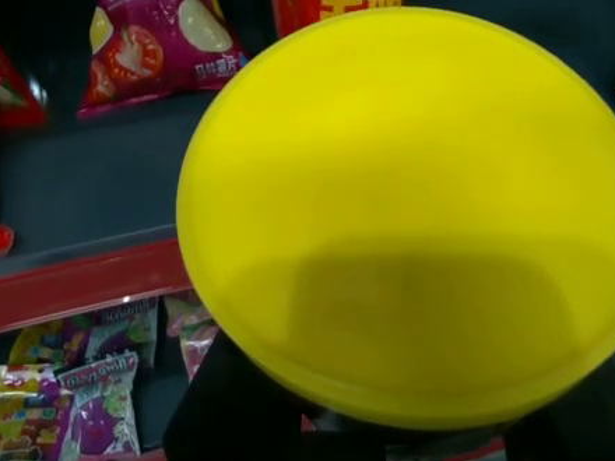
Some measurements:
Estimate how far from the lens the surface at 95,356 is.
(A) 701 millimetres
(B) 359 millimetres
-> A
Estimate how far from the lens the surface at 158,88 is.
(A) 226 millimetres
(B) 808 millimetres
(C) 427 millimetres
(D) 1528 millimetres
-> C
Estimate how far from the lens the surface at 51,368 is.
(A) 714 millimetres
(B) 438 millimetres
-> A
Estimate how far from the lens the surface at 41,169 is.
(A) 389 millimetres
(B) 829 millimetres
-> A
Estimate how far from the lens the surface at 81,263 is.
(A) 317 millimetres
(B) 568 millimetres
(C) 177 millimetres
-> A
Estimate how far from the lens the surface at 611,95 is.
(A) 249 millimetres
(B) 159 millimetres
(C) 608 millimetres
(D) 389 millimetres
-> D
